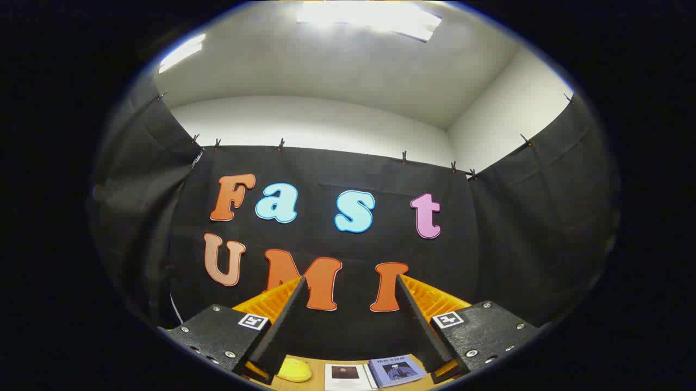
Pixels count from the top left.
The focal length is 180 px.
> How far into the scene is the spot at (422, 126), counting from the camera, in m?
Around 2.328 m
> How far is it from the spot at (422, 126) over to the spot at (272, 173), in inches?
Around 92.6 in
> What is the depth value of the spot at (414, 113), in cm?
Around 224.7 cm
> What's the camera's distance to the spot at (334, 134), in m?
Around 1.935 m
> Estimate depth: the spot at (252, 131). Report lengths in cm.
Around 172.8 cm
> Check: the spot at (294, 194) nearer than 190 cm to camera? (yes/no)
Yes
